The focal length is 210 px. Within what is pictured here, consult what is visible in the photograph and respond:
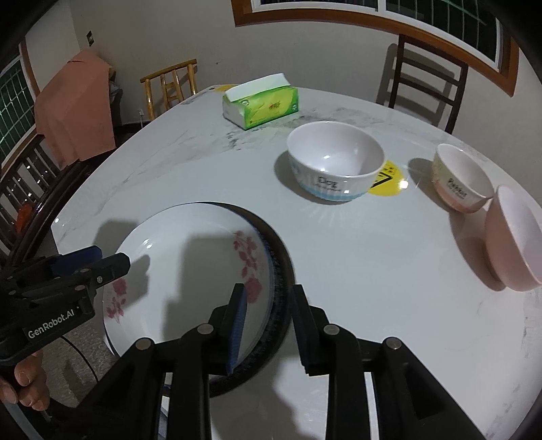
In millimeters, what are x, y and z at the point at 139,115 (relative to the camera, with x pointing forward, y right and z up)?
(1631, -1363, 1267)

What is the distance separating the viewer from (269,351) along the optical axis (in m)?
0.136

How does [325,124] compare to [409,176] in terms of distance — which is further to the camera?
[409,176]

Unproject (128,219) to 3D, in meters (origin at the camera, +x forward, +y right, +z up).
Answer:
(0.267, -0.213, 0.023)

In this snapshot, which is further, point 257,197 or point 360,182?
point 257,197

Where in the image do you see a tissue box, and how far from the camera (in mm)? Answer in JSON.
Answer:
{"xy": [261, 102], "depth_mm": 328}

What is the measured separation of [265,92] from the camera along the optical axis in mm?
330

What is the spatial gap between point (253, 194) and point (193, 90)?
1.230m

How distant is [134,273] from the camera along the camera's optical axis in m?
0.188

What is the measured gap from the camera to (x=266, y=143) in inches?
12.87

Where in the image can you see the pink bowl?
(513, 237)

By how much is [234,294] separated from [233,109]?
14.25 inches

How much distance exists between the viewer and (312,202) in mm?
245

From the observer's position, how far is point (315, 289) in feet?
0.614

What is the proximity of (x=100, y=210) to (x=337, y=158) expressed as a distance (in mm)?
415

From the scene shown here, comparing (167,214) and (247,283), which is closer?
(247,283)

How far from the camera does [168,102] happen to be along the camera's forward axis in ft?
3.550

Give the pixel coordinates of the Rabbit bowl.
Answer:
(462, 178)

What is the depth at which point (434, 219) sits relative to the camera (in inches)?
8.40

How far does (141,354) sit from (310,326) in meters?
0.070

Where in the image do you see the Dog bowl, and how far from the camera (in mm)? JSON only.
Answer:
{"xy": [335, 161], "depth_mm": 266}
